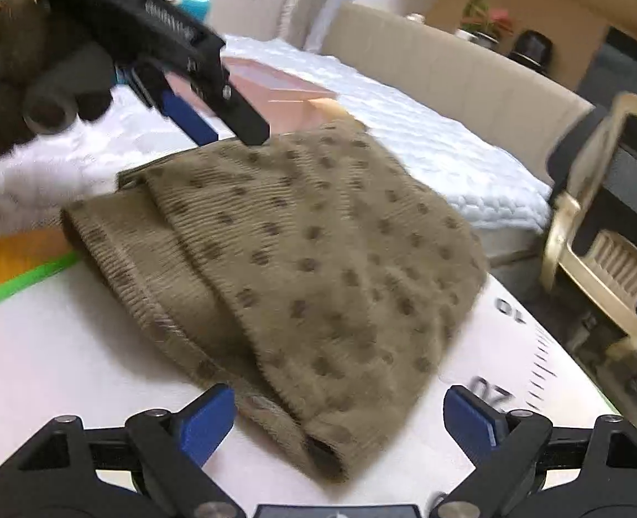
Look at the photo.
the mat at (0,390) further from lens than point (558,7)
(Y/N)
N.
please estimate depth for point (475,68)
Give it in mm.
1372 millimetres.
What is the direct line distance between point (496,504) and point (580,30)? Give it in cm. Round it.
215 centimetres.
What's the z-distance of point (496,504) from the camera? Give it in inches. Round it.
2 inches.
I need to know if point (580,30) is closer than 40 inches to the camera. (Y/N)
N.
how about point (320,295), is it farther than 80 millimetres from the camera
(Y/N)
Y.
